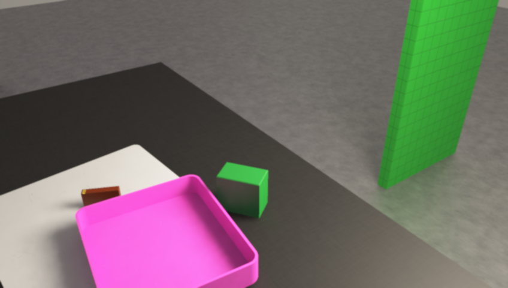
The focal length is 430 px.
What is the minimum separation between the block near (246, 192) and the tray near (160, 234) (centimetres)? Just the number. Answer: 1.1
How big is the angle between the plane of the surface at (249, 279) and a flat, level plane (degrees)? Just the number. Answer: 90
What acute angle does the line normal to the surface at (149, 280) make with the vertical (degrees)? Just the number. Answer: 0
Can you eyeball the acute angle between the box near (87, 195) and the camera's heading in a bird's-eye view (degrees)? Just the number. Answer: 80
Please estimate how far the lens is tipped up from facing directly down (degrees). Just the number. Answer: 59
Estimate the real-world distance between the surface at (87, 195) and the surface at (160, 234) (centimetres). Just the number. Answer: 14.4
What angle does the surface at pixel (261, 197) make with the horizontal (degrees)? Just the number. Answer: 90
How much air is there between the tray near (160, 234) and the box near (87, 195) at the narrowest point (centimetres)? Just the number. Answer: 2.8
